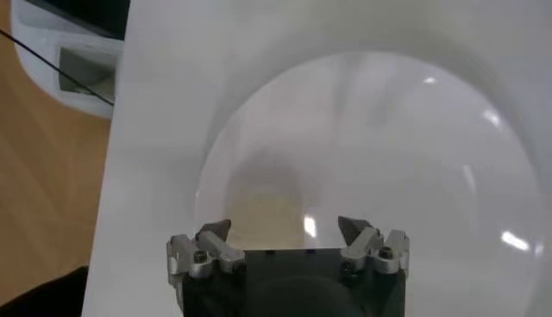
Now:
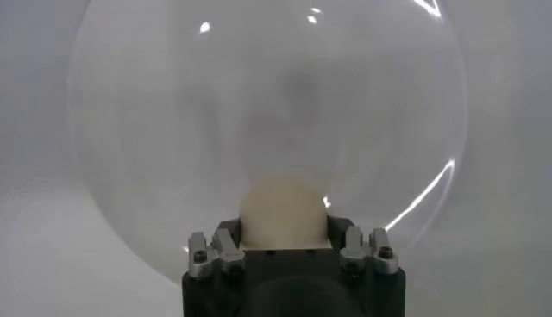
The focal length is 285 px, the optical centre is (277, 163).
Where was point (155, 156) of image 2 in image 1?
[251, 237]
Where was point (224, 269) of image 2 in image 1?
on the gripper
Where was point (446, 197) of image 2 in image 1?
out of view
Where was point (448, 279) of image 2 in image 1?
out of view
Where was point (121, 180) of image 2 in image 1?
hidden
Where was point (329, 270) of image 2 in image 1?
on the gripper
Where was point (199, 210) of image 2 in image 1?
hidden
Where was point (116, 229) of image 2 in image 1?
hidden
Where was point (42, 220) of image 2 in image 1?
[145, 260]
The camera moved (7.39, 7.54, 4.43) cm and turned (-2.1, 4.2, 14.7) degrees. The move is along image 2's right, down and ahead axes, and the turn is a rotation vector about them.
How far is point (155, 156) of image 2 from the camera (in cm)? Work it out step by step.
In image 1: (251, 237)
Lens distortion: small
With the camera's turn undone = (251, 237) rotated by (2.1, -4.2, -14.7) degrees = (249, 233)
Shift in x = 249 - 155 = 94 px
Pixels from centre = 249 - 277 = -28 px
Depth = (focal length * move right - pixels from centre * move ahead) / shift = (285 * 7.39 - (-28) * 4.43) / 94 = (2106.15 - (-124.04)) / 94 = 2230.19 / 94 = 23.7 cm
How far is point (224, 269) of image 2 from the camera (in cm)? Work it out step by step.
In image 1: it moves with the camera, so can't triangulate
Depth: about 14.6 cm
